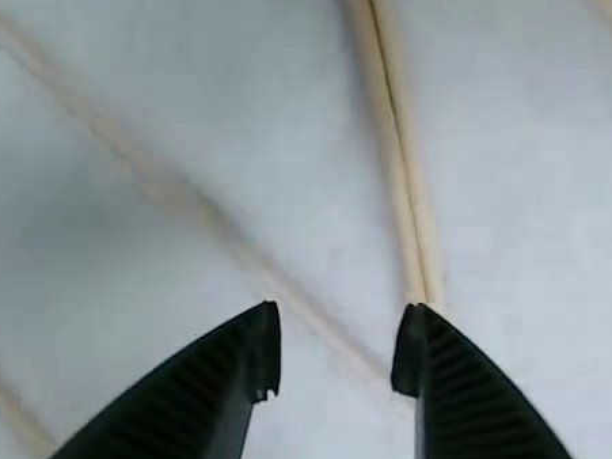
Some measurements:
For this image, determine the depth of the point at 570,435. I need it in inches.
It's 7.3 inches away.
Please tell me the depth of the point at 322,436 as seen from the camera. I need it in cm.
The depth is 18.3 centimetres.
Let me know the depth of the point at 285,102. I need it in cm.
Roughly 16.3 centimetres.
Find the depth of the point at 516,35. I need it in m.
It's roughly 0.160 metres from the lens.
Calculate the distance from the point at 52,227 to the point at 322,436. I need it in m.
0.098 metres
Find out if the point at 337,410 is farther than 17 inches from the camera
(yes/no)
no
